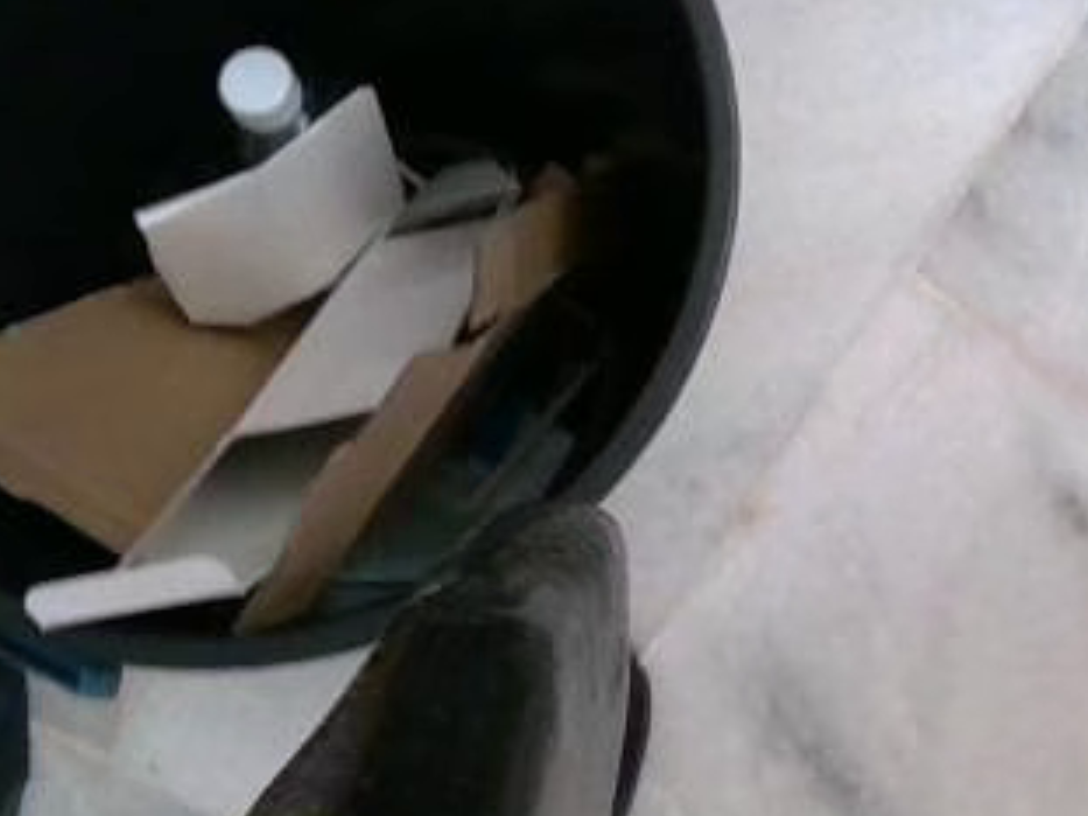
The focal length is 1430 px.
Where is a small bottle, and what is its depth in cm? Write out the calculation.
Pixel: (264, 89)
Edges: (240, 50), (284, 138)
Apparent size = √((284 − 240)² + (138 − 50)²) = 98 px
Actual size ≈ 3.6 cm
Depth = focal length × actual size ÷ apparent size = 1430 × 3.6 ÷ 98 = 52.5 cm
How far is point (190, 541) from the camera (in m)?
0.415
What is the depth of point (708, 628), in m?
0.678
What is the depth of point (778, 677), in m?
0.676
